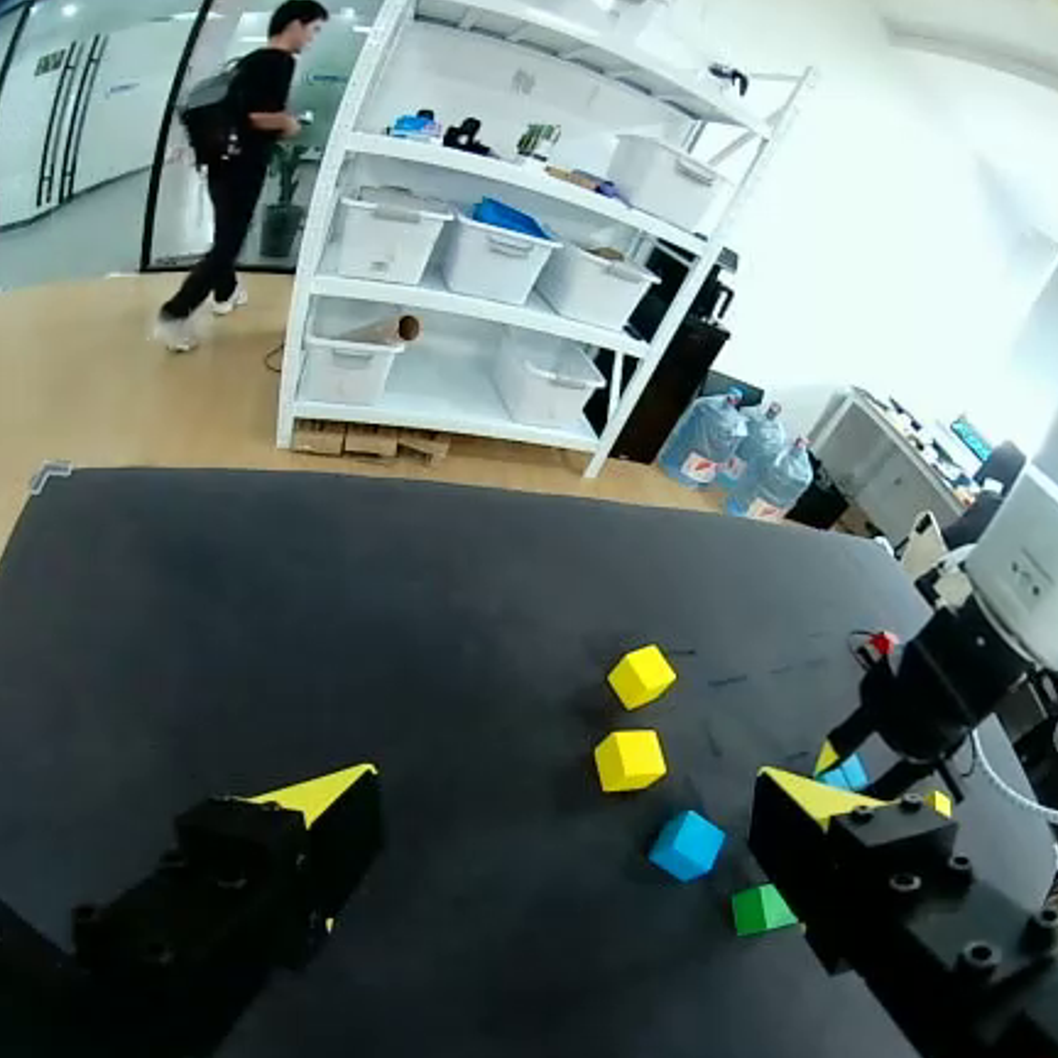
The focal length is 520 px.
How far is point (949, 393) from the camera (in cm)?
236.7
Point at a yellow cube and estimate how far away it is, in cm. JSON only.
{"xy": [630, 765], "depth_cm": 29.1}
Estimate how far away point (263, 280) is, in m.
2.05
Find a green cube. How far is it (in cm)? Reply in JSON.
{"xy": [762, 912], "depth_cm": 25.1}
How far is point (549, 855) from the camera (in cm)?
26.4
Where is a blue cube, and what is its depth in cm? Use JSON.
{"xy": [684, 851], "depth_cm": 26.4}
